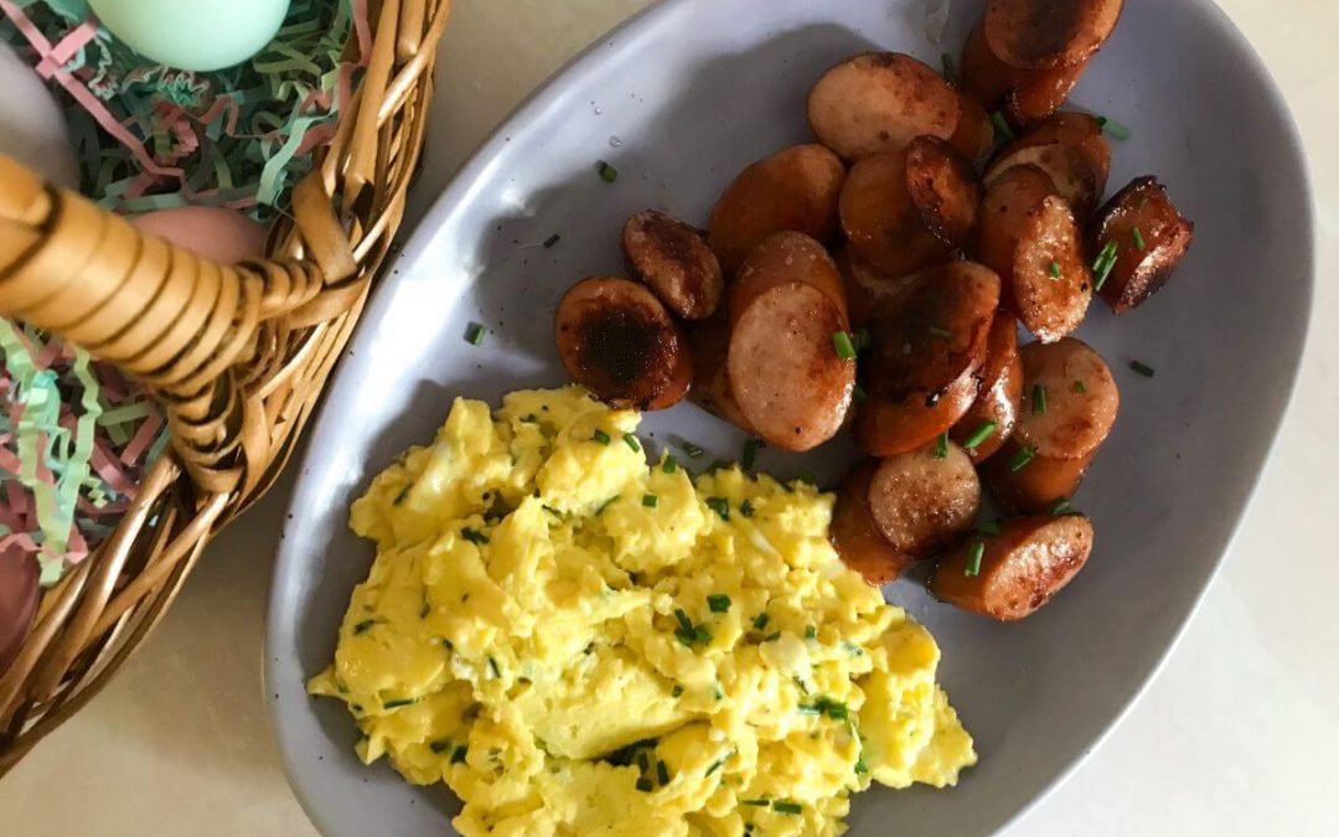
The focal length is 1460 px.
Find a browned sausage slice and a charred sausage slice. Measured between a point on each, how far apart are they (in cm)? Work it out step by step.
Browned sausage slice: at (790, 366), depth ≈ 30.1 cm
Charred sausage slice: at (623, 345), depth ≈ 30.1 cm
Offset in the image plane ≈ 3.5 cm
Depth offset = 30.1 − 30.1 = 0.0 cm
Straight-line distance = √(offset in the image plane² + depth offset²) = √(3.5² + 0.0²) = 3.5 cm
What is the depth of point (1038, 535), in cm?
32.1
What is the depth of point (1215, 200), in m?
0.34
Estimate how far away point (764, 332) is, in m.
0.30
